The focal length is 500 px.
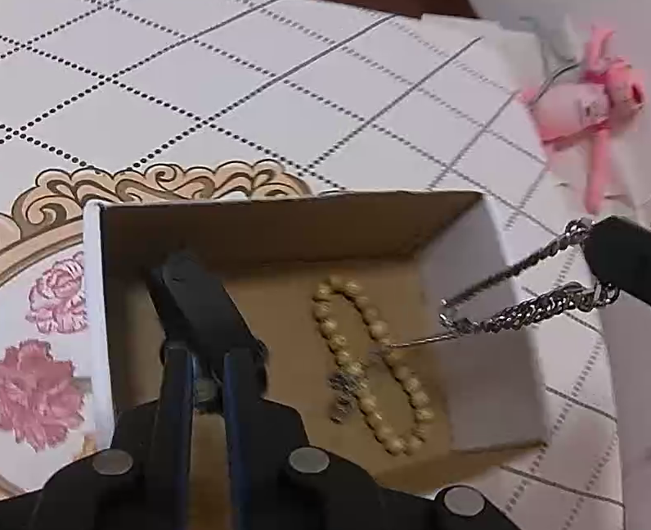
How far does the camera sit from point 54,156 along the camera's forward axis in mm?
222

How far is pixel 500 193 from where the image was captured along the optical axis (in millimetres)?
332

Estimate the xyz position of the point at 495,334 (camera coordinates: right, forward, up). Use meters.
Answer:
(0.080, 0.224, -0.032)

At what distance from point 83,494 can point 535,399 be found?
0.612 ft

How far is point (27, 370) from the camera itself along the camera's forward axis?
18.5 centimetres

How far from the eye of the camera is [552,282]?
0.32 metres

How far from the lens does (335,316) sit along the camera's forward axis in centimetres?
24.8

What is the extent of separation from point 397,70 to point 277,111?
10.9 cm

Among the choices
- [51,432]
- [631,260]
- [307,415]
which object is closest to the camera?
[631,260]

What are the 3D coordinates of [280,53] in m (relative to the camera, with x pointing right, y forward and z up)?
(-0.024, 0.303, 0.135)

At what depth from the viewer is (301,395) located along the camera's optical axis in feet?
0.75

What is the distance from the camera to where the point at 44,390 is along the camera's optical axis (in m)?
0.18

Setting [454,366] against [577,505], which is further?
[577,505]

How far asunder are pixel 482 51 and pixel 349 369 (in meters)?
0.31

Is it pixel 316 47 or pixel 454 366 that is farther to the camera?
pixel 316 47

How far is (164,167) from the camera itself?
244 mm

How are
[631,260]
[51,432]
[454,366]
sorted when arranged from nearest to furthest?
[631,260] < [51,432] < [454,366]

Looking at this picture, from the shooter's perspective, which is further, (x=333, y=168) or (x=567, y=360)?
(x=567, y=360)

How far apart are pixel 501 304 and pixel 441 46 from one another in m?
0.24

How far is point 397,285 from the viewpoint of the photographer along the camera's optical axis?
0.27m

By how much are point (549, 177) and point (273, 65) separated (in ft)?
0.74

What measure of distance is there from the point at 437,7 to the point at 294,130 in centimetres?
113.3

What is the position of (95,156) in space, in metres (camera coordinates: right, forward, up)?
(-0.115, 0.231, 0.055)
